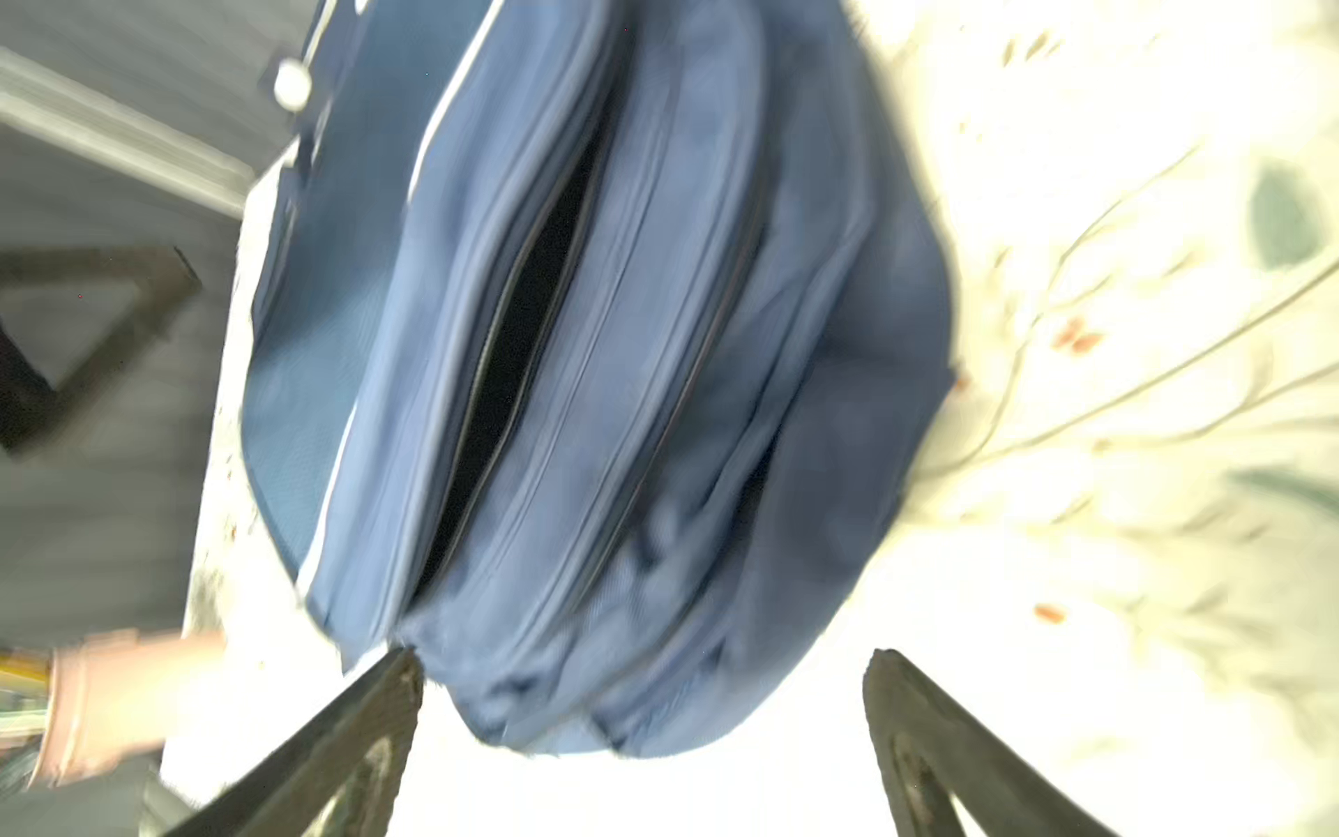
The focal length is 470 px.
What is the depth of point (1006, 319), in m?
0.158
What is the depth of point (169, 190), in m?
0.675
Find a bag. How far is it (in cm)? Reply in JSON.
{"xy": [597, 381], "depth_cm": 12.5}
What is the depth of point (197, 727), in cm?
45.5
